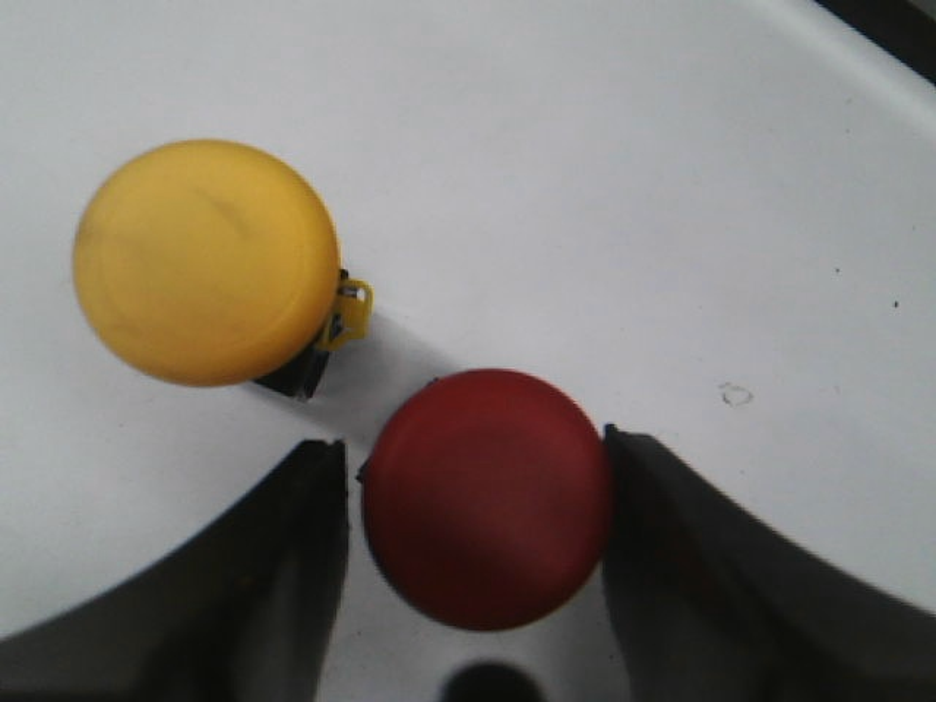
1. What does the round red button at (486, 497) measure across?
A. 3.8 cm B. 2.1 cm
A
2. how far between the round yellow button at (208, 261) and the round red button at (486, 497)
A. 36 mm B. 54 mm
B
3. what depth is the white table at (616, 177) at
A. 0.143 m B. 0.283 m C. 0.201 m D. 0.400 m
C
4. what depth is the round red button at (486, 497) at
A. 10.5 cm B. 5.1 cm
A
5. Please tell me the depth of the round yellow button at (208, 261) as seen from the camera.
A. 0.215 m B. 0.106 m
B
